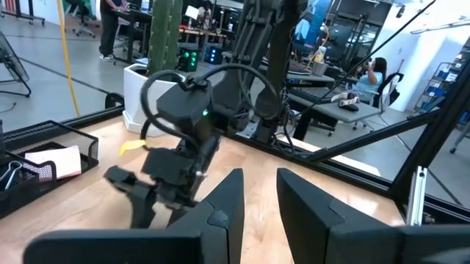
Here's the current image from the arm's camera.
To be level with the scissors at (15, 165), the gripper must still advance 189 millimetres.
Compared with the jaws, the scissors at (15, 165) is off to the left.
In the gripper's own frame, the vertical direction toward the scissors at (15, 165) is down.
